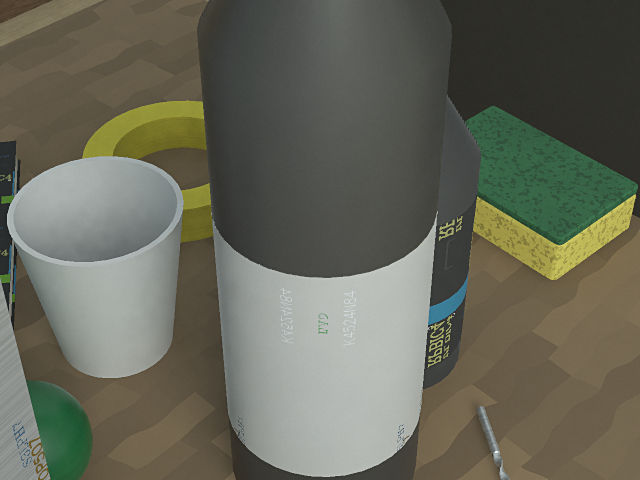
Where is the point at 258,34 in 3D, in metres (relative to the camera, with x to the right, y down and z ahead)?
(-0.020, -0.065, 0.363)

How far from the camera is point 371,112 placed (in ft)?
1.207

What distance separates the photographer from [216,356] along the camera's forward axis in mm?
595

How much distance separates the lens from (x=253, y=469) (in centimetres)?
50.4

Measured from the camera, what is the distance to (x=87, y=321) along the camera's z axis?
1.797ft

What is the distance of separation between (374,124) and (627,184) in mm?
322

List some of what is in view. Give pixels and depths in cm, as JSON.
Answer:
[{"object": "cup", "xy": [101, 224], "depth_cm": 59.7}]

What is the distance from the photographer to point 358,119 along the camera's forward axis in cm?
36.8

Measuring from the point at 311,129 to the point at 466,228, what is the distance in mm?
172

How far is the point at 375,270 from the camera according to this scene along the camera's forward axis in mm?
415

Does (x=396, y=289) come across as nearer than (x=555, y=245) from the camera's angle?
Yes

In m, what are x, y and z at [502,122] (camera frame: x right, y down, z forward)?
(0.112, -0.072, 0.699)

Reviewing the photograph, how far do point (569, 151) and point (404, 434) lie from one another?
253 mm

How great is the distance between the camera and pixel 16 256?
654mm

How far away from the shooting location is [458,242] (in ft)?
1.716

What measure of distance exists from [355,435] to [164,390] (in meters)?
0.141

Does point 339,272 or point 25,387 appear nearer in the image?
point 25,387

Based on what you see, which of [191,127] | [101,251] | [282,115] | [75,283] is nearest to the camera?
[282,115]
